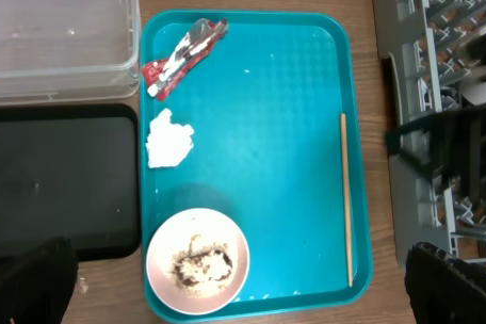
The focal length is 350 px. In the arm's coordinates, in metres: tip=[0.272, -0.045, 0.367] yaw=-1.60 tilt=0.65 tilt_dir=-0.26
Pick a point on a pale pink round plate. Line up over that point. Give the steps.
Pale pink round plate: pixel (203, 222)
Going straight down, the gripper lands at: (193, 208)
Offset right in the image ≈ 0.014 m
Offset up in the image ≈ -0.018 m
Image right, in the arm's axes = (cos(yaw), sin(yaw)) = (cos(-1.60), sin(-1.60)) = (-0.029, -1.000)
Image up, in the arm's axes = (-sin(yaw), cos(yaw)) = (1.000, -0.029)
Move = offset right · image right + offset up · image up = 0.014 · (-0.029, -1.000) + (-0.018) · (1.000, -0.029) = (-0.018, -0.013) m
New position = tip + move = (0.272, -0.045) + (-0.018, -0.013) = (0.254, -0.058) m
Length of the move = √((-0.018)² + (-0.013)²) = 0.022 m
Lined up to begin with (within 0.02 m)? 0.022 ≥ 0.02, so no
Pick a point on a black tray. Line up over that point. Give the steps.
Black tray: pixel (20, 174)
Going straight down, the gripper lands at: (193, 208)
Offset right in the image ≈ -0.215 m
Offset up in the image ≈ 0.038 m
Image right, in the arm's axes = (cos(yaw), sin(yaw)) = (cos(-1.60), sin(-1.60)) = (-0.029, -1.000)
Image up, in the arm's axes = (-sin(yaw), cos(yaw)) = (1.000, -0.029)
Move = offset right · image right + offset up · image up = -0.215 · (-0.029, -1.000) + 0.038 · (1.000, -0.029) = (0.044, 0.214) m
New position = tip + move = (0.272, -0.045) + (0.044, 0.214) = (0.316, 0.169) m
Length of the move = √(0.044² + 0.214²) = 0.218 m
Lined up to begin with (within 0.02 m)? 0.218 ≥ 0.02, so no
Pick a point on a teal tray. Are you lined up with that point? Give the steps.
Teal tray: pixel (261, 99)
Going straight down, the gripper lands at: (193, 208)
Offset right in the image ≈ 0.093 m
Offset up in the image ≈ 0.152 m
Image right, in the arm's axes = (cos(yaw), sin(yaw)) = (cos(-1.60), sin(-1.60)) = (-0.029, -1.000)
Image up, in the arm's axes = (-sin(yaw), cos(yaw)) = (1.000, -0.029)
Move = offset right · image right + offset up · image up = 0.093 · (-0.029, -1.000) + 0.152 · (1.000, -0.029) = (0.149, -0.097) m
New position = tip + move = (0.272, -0.045) + (0.149, -0.097) = (0.421, -0.142) m
Length of the move = √(0.149² + (-0.097)²) = 0.178 m
Lined up (within 0.02 m)? 0.178 ≥ 0.02, so no
